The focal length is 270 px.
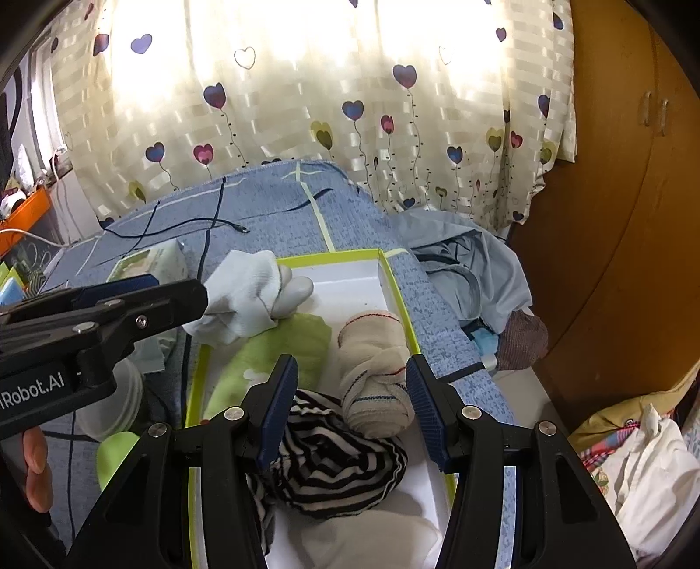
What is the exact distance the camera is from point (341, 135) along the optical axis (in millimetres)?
523

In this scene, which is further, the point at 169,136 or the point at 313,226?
the point at 169,136

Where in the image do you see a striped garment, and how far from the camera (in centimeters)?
[341, 464], 12.7 centimeters

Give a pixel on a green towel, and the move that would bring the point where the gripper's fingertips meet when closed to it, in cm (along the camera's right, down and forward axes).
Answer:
[280, 345], offset (-4.6, -0.1, 4.5)

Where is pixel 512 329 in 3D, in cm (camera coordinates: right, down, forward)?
(38.5, 8.5, 54.3)

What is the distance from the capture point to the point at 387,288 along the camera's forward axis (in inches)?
9.27

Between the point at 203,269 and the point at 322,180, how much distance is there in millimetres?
252

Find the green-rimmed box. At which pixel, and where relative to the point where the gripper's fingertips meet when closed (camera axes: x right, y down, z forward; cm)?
(396, 289), offset (3.7, -4.0, 8.3)

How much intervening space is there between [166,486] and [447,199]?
79.7 centimetres

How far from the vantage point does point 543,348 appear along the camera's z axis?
0.55 metres

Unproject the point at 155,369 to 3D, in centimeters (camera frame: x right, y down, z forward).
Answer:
(-15.3, 6.1, 16.9)

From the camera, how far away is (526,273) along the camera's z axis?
2.664ft

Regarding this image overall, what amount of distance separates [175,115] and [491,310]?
0.82m

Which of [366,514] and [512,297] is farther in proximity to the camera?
[512,297]

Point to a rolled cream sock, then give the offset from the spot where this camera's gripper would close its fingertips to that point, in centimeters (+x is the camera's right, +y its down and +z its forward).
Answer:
(376, 376), offset (1.4, 0.8, 1.0)

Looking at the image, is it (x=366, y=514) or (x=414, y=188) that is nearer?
(x=366, y=514)

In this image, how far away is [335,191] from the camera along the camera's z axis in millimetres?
375

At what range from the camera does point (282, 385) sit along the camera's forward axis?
0.10m

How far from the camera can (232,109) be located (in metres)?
0.44

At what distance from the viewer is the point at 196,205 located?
0.43m

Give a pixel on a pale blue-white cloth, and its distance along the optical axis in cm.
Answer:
(245, 297), 15.4 cm

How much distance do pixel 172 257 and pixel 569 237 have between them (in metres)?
0.92
